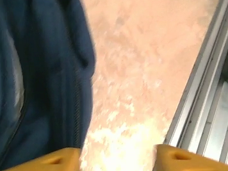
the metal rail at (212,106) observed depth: 300 millimetres
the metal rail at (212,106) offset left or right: right: 117 millimetres
